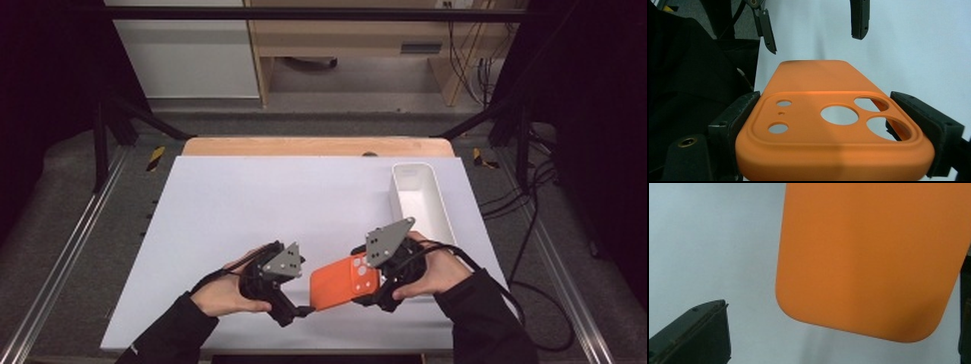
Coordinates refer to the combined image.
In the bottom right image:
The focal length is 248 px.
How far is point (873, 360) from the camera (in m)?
0.179
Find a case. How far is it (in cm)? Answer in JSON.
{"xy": [879, 243], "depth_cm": 9.0}
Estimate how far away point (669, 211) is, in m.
0.247
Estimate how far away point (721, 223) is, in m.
0.237
